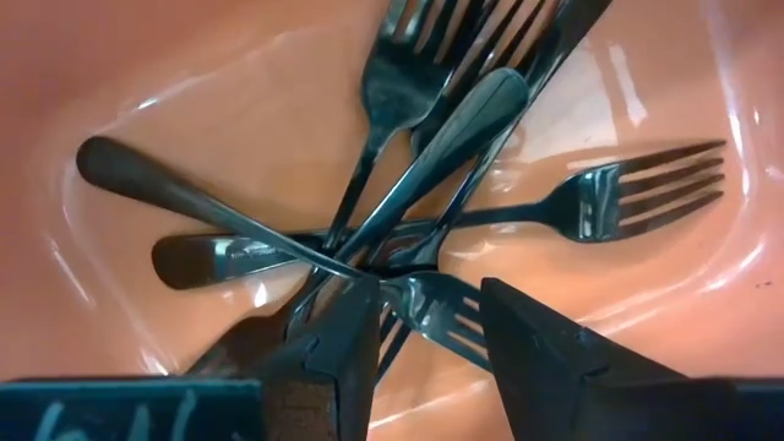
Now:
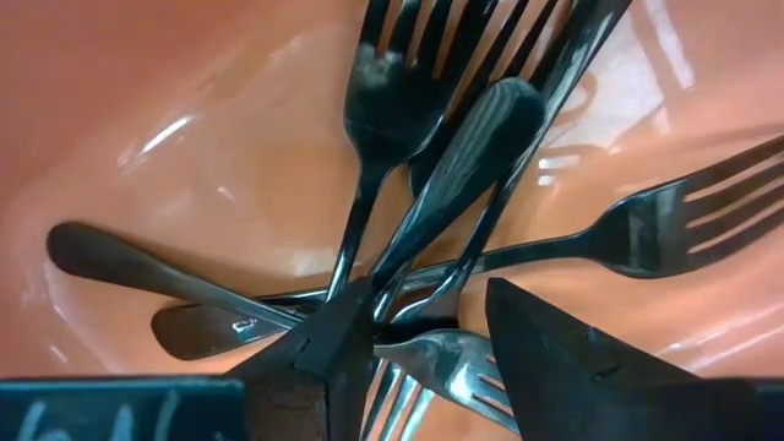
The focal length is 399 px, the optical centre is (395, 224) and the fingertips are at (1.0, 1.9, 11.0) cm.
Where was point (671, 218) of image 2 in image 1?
[607, 195]
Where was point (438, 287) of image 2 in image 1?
[423, 238]
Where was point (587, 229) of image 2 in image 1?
[543, 199]
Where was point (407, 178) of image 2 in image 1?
[408, 142]
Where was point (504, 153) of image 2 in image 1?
[489, 130]
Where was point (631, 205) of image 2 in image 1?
[578, 181]
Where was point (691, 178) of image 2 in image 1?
[624, 163]
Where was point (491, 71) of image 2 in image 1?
[486, 59]
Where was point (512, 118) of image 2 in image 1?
[501, 101]
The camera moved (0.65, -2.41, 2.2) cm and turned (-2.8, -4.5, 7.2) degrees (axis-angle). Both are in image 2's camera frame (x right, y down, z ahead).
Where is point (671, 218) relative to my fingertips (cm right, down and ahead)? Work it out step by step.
Same point in image 1: (607, 195)
Lens distortion: small
With the camera's turn undone = (607, 195) rotated by (2.8, 4.5, -7.2) degrees = (644, 144)
Disparity in y = 144 − 218 = -74 px
Pixels from centre = 144 − 224 = -80 px
Depth = (focal length × move down − pixels from centre × move ahead) ÷ disparity = (399 × (-2.41) − (-80) × 2.2) ÷ (-74) = (-961.59 − (-176)) ÷ (-74) = -785.59 ÷ (-74) = 10.6 cm
Right of the camera = (x − centre x) × depth ÷ focal length = (671 − 395) × 10.6 ÷ 399 = 7.3 cm
Down from the camera = (y − centre y) × depth ÷ focal length = (218 − 224) × 10.6 ÷ 399 = -0.2 cm
From the fingertips = (right, down, depth) − fingertips = (7.3, -0.2, 10.6) − (1.0, 1.9, 11.0) = (6.3, -2.1, -0.4) cm
Would the fingertips close on that exact spot? no
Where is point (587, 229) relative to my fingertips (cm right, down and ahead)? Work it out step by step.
Same point in image 1: (543, 199)
Lens distortion: small
With the camera's turn undone = (543, 199) rotated by (2.8, 4.5, -7.2) degrees = (575, 157)
Disparity in y = 157 − 229 = -72 px
Pixels from centre = 157 − 224 = -67 px
Depth = (focal length × move down − pixels from centre × move ahead) ÷ disparity = (399 × (-2.41) − (-67) × 2.2) ÷ (-72) = (-961.59 − (-147.4)) ÷ (-72) = -814.19 ÷ (-72) = 11.3 cm
Right of the camera = (x − centre x) × depth ÷ focal length = (587 − 395) × 11.3 ÷ 399 = 5.4 cm
Down from the camera = (y − centre y) × depth ÷ focal length = (229 − 224) × 11.3 ÷ 399 = 0.1 cm
From the fingertips = (right, down, depth) − fingertips = (5.4, 0.1, 11.3) − (1.0, 1.9, 11.0) = (4.4, -1.8, 0.3) cm
Would the fingertips close on that exact spot? maybe
